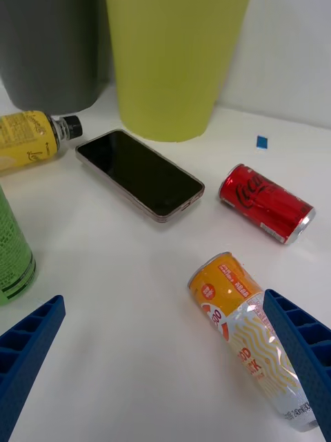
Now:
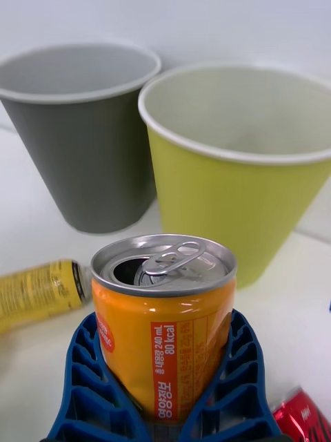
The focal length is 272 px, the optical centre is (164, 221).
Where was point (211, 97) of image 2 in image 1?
out of view
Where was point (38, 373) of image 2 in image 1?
[28, 201]
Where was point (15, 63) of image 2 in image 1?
out of view
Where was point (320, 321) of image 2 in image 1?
[250, 153]
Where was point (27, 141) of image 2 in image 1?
out of view
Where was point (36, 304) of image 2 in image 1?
[15, 139]
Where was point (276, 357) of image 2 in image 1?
[223, 173]
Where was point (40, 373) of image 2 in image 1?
[29, 201]
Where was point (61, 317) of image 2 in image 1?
[37, 167]
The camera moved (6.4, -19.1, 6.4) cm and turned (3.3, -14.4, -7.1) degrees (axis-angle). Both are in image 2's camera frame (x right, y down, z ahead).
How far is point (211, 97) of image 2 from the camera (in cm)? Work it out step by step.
Match in image 1: out of view, so can't triangulate
Estimated depth ~ 33.6 cm
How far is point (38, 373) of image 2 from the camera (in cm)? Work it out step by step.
Match in image 1: (28, 201)
Lens distortion: small
Without the rotation = (28, 201) rotated by (-3.3, 14.4, 7.1) degrees = (108, 207)
Shift in y = 207 - 373 = -166 px
Pixels from centre = 207 - 221 = -14 px
Depth = (focal length * move down - pixels from centre * move ahead) / shift = (272 * (-19.1) - (-14) * 6.4) / (-166) = (-5195.2 - (-89.6)) / (-166) = -5105.6 / (-166) = 30.8 cm
